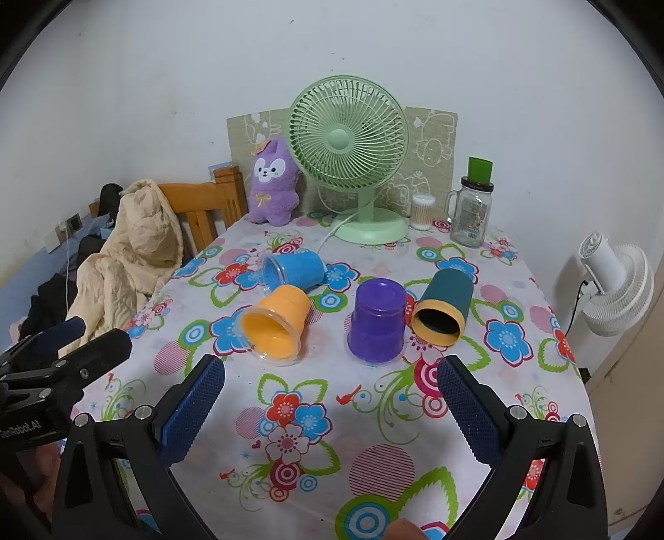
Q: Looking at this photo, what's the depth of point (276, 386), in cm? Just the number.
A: 26.1
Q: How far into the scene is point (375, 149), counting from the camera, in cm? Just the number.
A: 36.9
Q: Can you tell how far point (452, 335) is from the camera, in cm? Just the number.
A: 28.9
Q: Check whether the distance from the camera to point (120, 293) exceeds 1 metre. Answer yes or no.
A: No
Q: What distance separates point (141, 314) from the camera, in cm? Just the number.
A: 35.9
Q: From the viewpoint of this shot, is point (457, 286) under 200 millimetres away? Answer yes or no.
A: No
